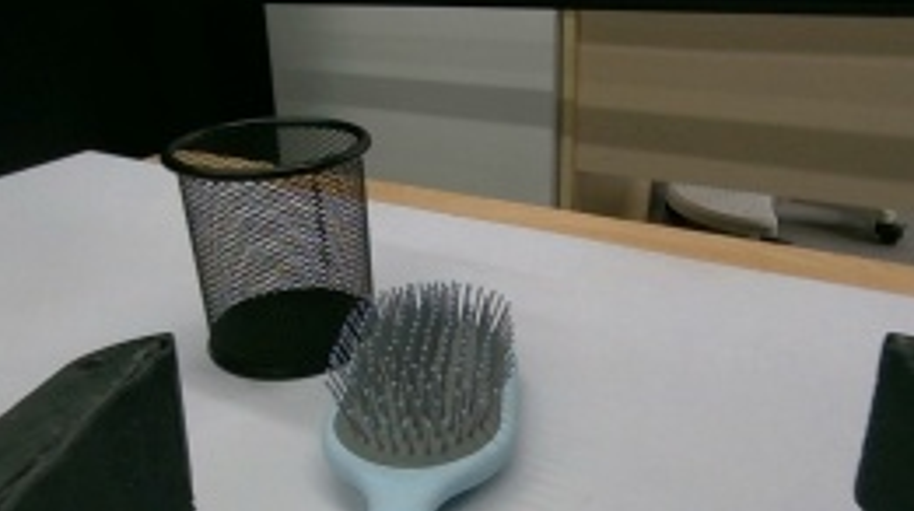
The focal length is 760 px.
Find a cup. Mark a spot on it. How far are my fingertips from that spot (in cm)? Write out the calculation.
Where the fingertips would meet: at (514, 362), depth ≈ 11.2 cm
Cup: at (271, 187), depth ≈ 30.1 cm
Ahead = object depth - fingertip depth = 30.1 - 11.2 = 18.9 cm
Right of the fingertips ≈ -8.1 cm
Down from the fingertips ≈ -5.8 cm
Straight-line distance = √(ahead² + right² + down²) = √(18.9² + (-8.1)² + (-5.8)²) = 21.4 cm
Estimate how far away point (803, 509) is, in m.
0.26
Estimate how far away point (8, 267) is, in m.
0.47
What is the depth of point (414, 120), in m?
1.71
